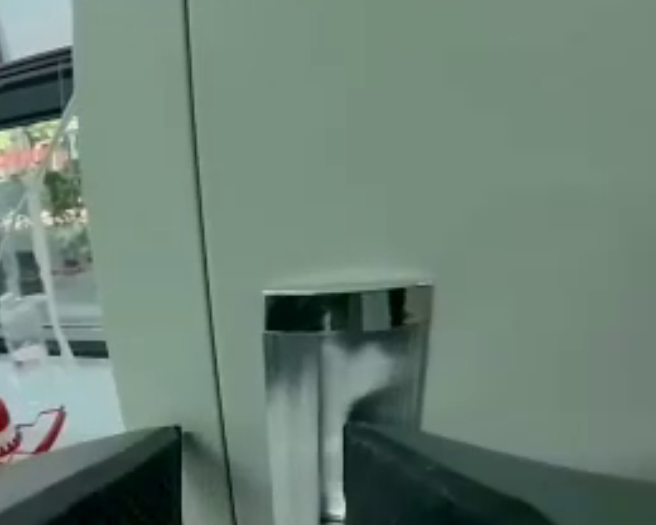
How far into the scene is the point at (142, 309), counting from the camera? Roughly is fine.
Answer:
4in
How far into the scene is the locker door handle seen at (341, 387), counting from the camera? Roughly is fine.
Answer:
4in
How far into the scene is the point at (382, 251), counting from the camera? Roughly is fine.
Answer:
4in
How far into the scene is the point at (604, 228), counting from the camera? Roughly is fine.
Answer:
4in
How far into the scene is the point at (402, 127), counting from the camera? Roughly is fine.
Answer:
4in
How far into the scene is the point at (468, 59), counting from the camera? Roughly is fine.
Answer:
3in
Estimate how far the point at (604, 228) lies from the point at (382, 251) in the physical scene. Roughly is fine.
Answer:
3in
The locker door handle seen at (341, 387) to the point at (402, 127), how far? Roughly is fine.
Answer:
3in
